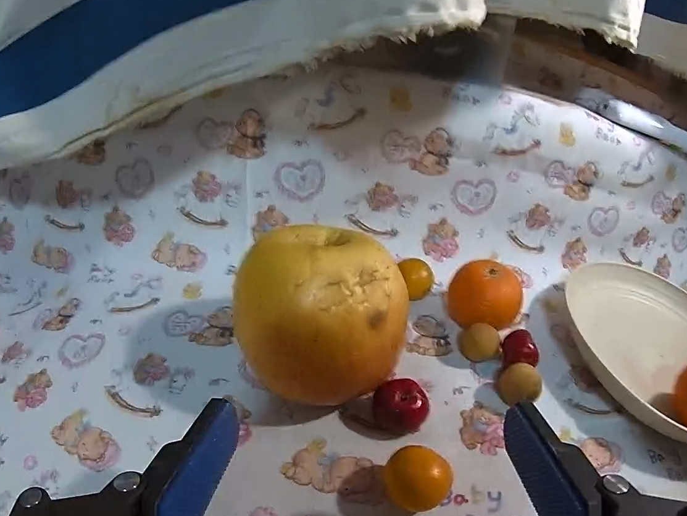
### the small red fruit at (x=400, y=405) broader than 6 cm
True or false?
False

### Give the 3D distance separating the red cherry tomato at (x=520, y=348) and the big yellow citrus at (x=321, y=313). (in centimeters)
12

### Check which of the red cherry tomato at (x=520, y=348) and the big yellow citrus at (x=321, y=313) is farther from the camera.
red cherry tomato

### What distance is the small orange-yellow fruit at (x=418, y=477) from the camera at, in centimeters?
13

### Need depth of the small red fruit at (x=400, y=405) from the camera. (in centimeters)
17

